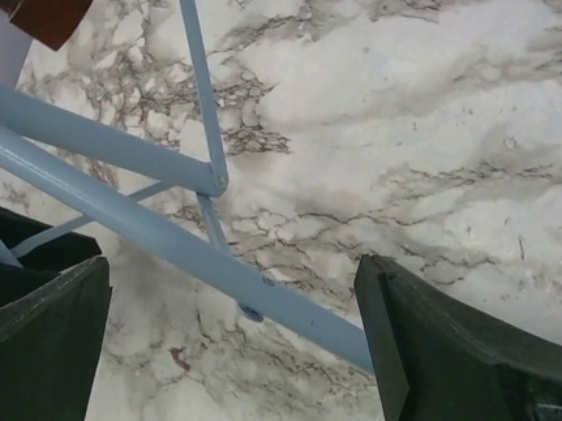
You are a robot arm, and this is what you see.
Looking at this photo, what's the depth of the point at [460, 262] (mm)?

The estimated depth of the point at [460, 262] from the camera is 260 mm.

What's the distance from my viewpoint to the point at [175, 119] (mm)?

The z-distance from the camera to the point at [175, 119] is 443 mm.

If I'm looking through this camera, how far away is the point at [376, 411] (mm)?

The point at [376, 411] sits 271 mm from the camera.

